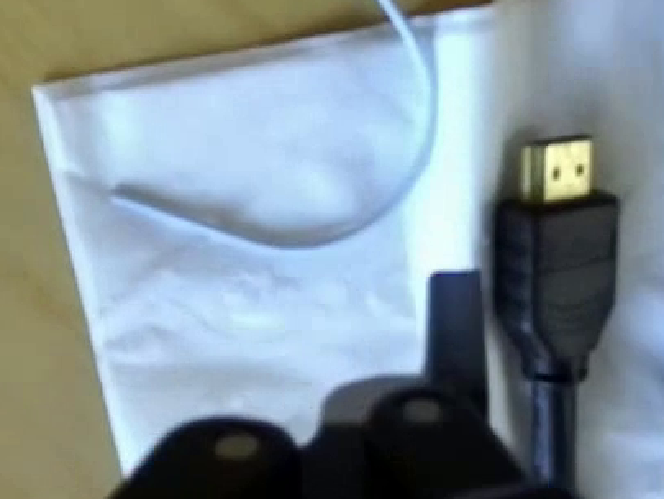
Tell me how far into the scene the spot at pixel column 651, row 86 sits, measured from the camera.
About 0.192 m.
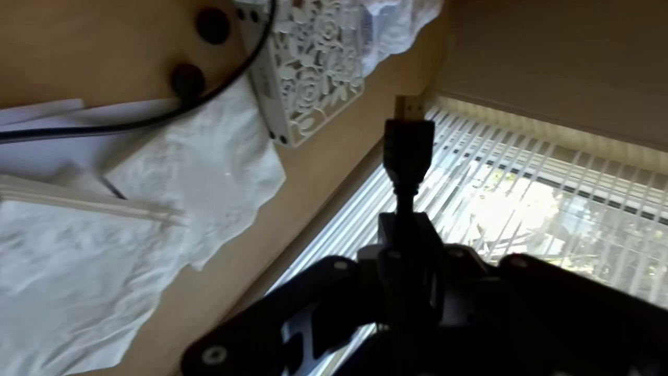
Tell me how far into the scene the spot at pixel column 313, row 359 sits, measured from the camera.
About 0.109 m.
